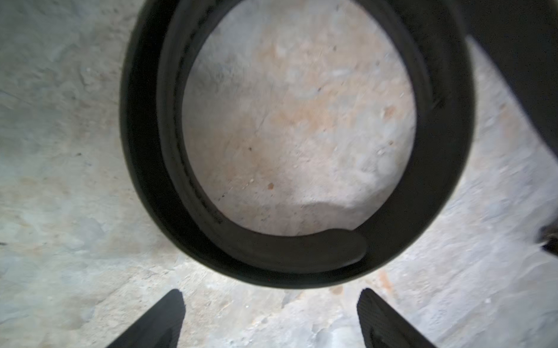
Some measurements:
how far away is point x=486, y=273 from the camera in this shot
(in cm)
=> The depth of point x=486, y=273 is 17.7cm.
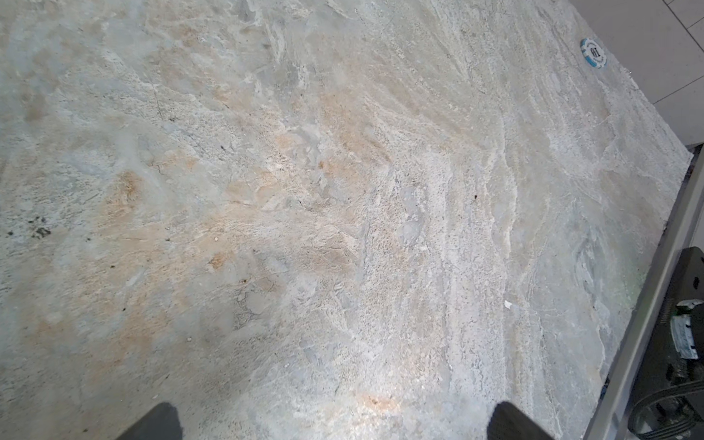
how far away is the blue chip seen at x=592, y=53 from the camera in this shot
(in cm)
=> The depth of the blue chip seen at x=592, y=53 is 42.6cm.
